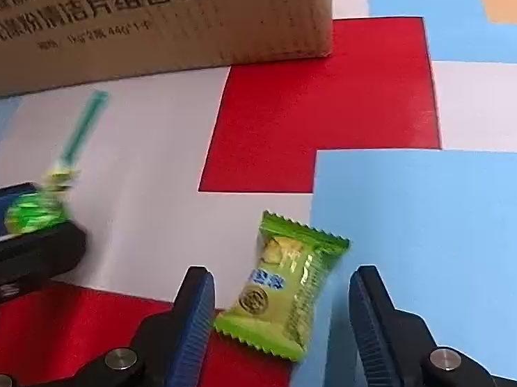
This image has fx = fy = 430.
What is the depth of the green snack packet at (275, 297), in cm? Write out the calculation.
Physical span ≈ 4.4 cm
Edges: (254, 349), (306, 225)
Apparent span = √((306 − 254)² + (349 − 225)²) = 134 px
Distance = focal length × physical span / apparent span = 430 × 4.4 / 134 = 14.1 cm
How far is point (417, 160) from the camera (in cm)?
16.1
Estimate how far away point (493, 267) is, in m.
0.13
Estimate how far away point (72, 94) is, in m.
0.23
